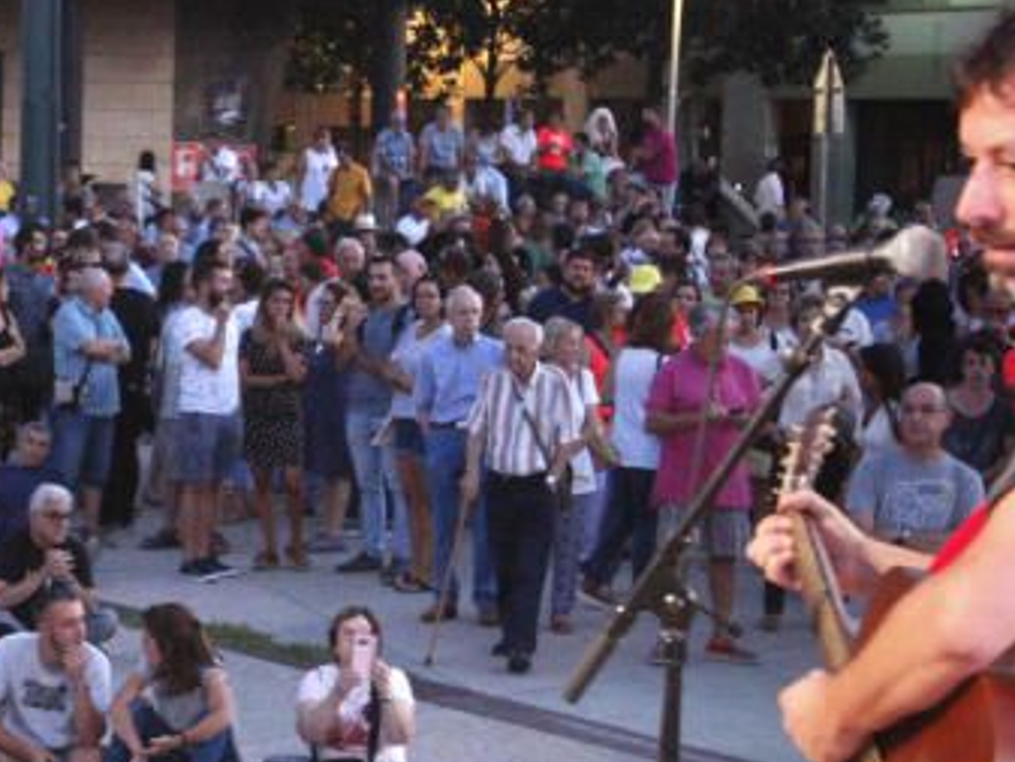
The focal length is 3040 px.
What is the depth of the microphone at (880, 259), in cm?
411.3
